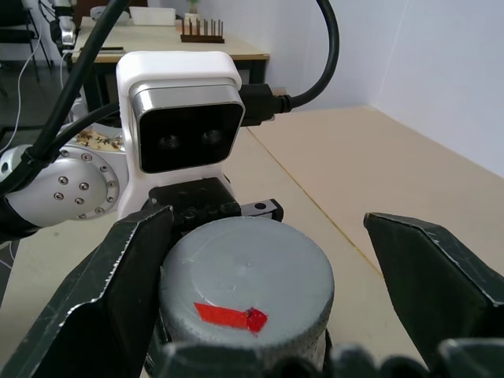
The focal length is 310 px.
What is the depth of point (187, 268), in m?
0.087
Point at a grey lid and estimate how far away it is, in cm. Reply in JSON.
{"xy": [243, 292], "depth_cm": 8.0}
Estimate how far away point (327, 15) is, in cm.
13.7
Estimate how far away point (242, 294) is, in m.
0.080
